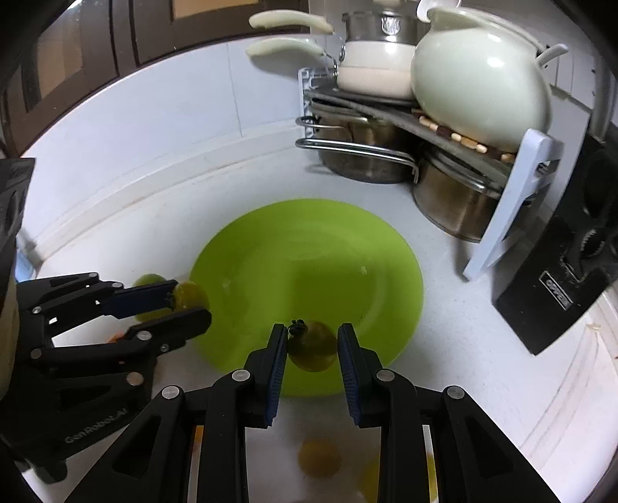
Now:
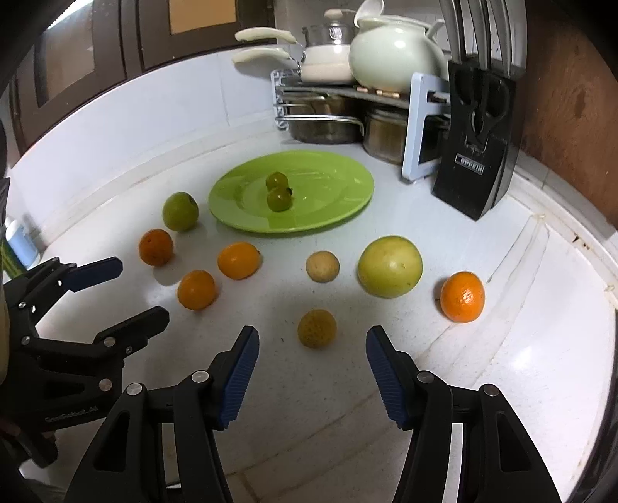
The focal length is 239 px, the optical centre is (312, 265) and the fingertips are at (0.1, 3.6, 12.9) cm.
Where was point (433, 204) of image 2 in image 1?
[491, 325]
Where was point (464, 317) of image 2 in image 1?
out of view
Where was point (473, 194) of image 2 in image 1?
[544, 327]
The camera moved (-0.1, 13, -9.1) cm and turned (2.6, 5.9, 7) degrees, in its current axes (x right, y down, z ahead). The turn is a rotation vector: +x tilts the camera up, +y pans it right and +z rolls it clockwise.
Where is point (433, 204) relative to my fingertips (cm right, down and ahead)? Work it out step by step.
In image 1: (491, 325)
Lens distortion: too large to triangulate
Depth: about 28.6 cm
Right of the camera: about 16.4 cm
Down from the camera: about -8.2 cm
From the fingertips = (right, down, depth) - fingertips = (16.4, -8.2, 28.6) - (0.1, 3.6, 12.9) = (16.3, -11.8, 15.7) cm
Between the fingers? no
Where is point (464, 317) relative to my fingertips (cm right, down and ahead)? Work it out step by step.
In image 1: out of view, so can't triangulate
Depth: about 15.1 cm
Right of the camera: about 11.6 cm
Down from the camera: about 4.0 cm
From the fingertips = (right, down, depth) - fingertips = (11.6, 4.0, 15.1) - (0.1, 3.6, 12.9) = (11.5, 0.4, 2.2) cm
Between the fingers? no
